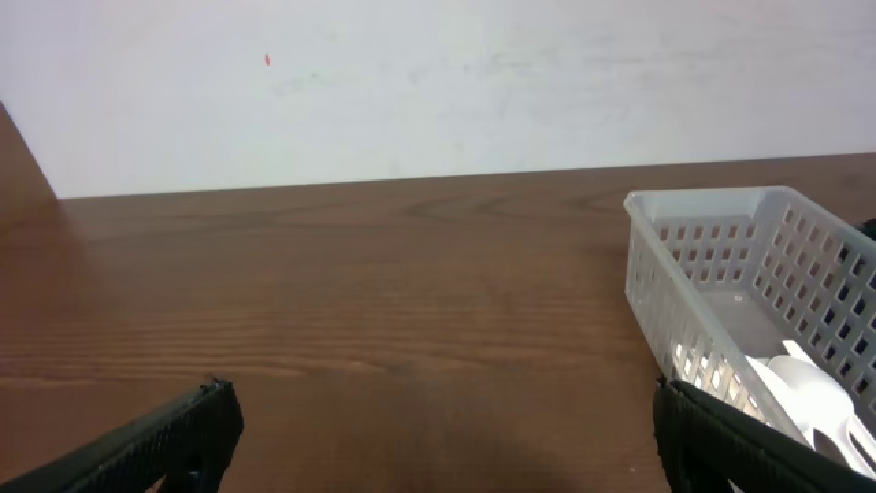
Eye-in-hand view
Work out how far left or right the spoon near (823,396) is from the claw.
Right 22.7 centimeters.
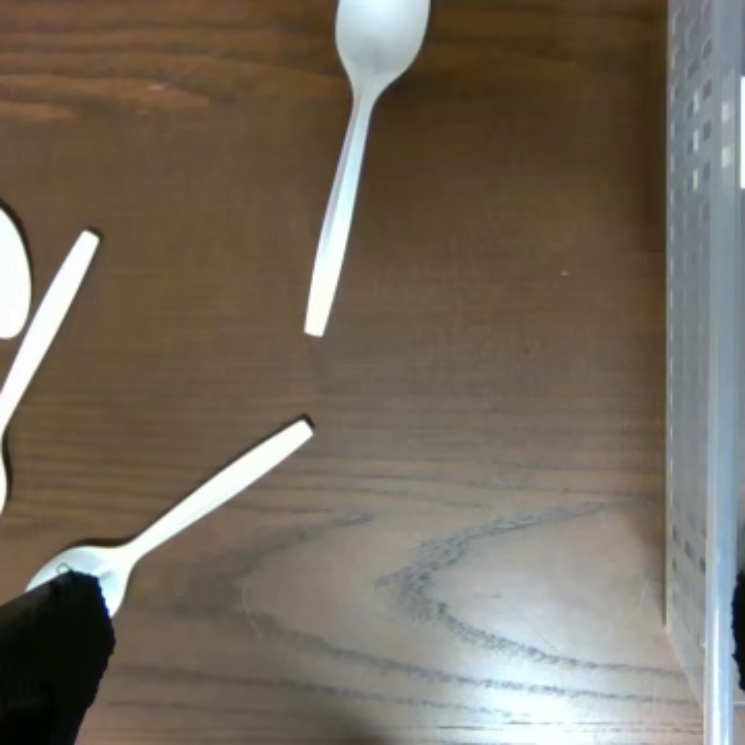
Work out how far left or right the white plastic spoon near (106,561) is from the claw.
Left 13.8 centimeters.
